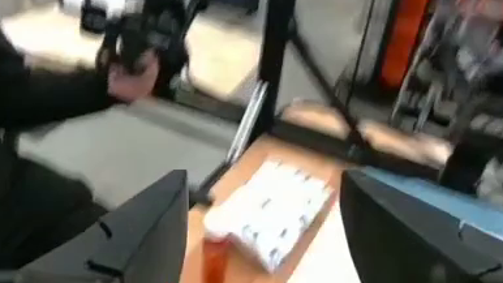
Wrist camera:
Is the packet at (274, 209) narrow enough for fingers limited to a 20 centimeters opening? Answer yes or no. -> Yes
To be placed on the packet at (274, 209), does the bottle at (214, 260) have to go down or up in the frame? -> up
